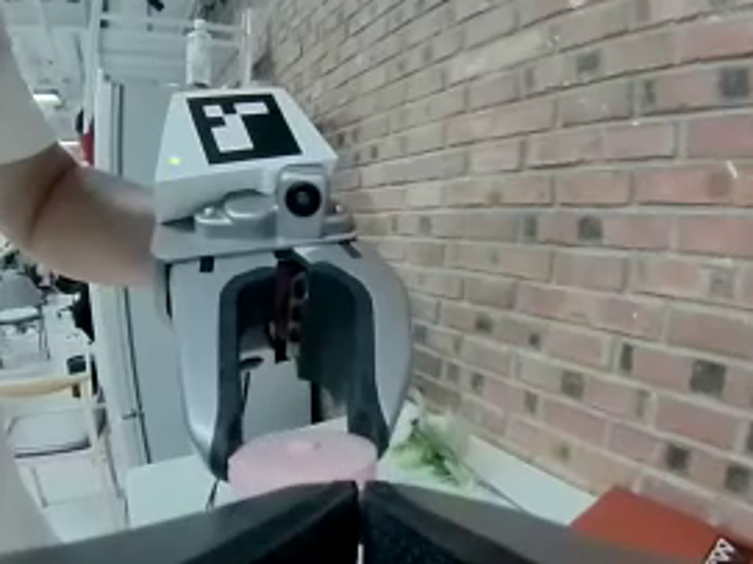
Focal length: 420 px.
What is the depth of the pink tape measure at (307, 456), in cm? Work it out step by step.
True size ≈ 4.8 cm
Opposite edges: (229, 465), (373, 450)
Apparent size = √((373 - 229)² + (465 - 450)²) = 145 px
Distance from the camera = focal length · true size / apparent size = 420 · 4.8 / 145 = 13.9 cm
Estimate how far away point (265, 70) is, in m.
1.595
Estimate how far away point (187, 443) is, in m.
1.064
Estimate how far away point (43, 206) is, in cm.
30.5
